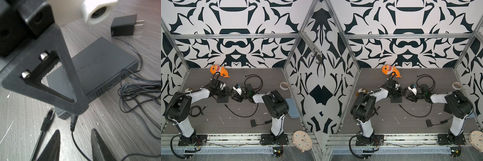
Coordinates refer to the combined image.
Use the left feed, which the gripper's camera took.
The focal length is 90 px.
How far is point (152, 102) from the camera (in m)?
0.131
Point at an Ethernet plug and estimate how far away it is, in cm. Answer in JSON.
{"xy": [50, 114], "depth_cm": 17.9}
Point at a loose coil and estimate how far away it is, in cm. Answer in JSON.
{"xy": [147, 94], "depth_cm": 13.8}
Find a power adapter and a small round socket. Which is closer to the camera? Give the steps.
Power adapter: at (123, 26), depth ≈ 19.9 cm
Small round socket: at (123, 75), depth ≈ 15.3 cm
Compare the depths: 15.3 < 19.9
Closer: small round socket
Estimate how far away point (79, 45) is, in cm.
27.1
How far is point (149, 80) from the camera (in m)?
0.146
